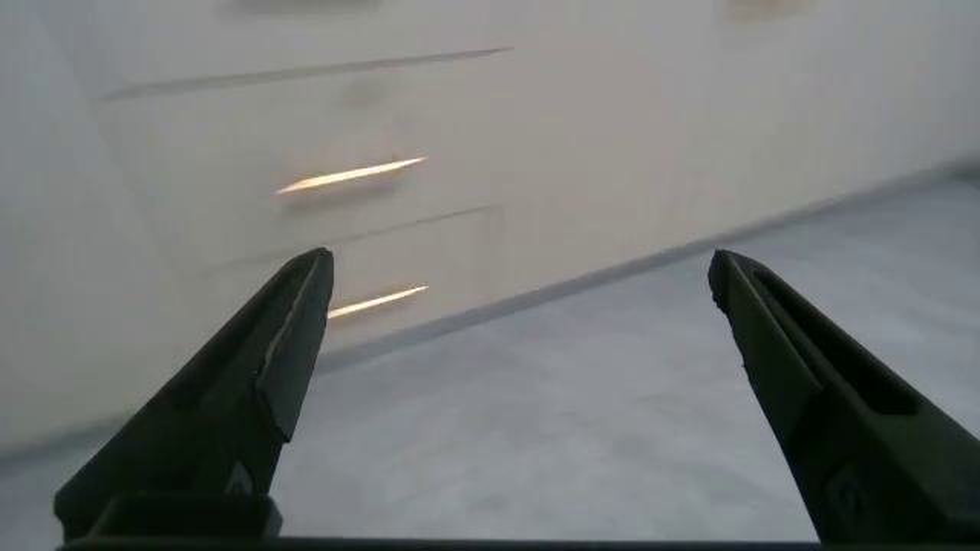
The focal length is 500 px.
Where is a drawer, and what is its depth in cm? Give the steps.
Position in the image: (141, 43)
Endpoints: (63, 48), (481, 48)
Span in the image = 481 − 63 = 418 px
Physical span ≈ 40.1 cm
Depth = focal length × physical span ÷ span in the image = 500 × 40.1 ÷ 418 = 48.0 cm
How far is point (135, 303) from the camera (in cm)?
60.1
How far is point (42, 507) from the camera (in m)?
0.69
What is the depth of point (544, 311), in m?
1.04
